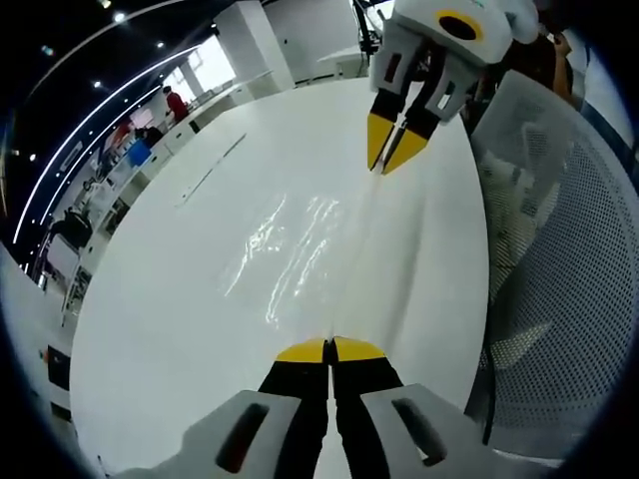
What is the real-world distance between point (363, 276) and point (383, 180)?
151mm

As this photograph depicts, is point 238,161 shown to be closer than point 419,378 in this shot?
No

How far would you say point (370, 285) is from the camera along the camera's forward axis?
206mm

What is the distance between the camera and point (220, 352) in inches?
8.03

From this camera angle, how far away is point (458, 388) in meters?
0.123

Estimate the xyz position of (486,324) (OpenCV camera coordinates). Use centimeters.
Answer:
(15.5, 7.9, 14.8)

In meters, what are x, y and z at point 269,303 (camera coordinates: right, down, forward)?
(-0.063, 0.069, 0.226)

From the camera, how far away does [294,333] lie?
19.9 centimetres

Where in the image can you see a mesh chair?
(559, 279)

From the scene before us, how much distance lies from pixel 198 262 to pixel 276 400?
1.025 feet

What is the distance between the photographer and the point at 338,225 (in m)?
0.262

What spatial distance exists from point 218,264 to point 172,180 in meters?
0.566

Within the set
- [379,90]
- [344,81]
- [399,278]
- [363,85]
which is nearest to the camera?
[379,90]

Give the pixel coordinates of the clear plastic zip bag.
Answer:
[300, 249]

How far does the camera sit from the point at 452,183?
0.249 metres

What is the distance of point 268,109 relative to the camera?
69.8 cm

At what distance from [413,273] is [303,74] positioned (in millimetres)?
5159

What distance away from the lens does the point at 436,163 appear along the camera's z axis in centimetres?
27.9

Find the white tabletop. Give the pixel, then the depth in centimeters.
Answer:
[180, 299], 26.9 centimeters

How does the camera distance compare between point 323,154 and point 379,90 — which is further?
point 323,154
